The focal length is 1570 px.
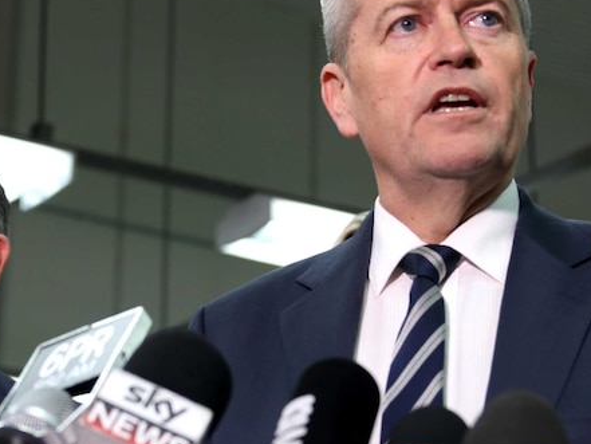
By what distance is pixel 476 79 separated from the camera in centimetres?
179

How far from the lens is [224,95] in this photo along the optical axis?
884 centimetres

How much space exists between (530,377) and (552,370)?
25 mm

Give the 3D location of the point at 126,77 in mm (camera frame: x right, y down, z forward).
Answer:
(-925, -793, 8619)

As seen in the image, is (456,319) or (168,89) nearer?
(456,319)

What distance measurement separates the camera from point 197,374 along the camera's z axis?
115 centimetres

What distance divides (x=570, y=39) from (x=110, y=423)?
763 cm

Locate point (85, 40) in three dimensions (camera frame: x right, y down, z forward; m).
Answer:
(-1.14, -0.98, 8.52)

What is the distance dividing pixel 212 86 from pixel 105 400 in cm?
776

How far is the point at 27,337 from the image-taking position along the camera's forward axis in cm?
868

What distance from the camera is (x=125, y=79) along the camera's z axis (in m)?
8.62

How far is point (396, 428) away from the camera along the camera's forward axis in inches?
46.5

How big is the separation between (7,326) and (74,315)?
0.41 meters

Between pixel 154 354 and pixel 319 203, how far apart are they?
4796mm

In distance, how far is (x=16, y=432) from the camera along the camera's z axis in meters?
1.16

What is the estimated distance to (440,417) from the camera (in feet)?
3.83

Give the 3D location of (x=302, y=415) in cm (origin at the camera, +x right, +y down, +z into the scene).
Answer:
(0, 14, 115)

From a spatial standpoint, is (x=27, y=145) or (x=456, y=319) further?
(x=27, y=145)

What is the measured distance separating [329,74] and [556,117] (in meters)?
7.14

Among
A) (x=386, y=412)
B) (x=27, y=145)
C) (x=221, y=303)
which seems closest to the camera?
(x=386, y=412)

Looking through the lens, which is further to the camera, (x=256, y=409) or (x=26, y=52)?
(x=26, y=52)

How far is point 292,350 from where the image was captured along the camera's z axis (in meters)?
1.77

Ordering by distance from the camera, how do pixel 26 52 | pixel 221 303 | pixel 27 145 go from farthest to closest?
pixel 26 52 > pixel 27 145 > pixel 221 303
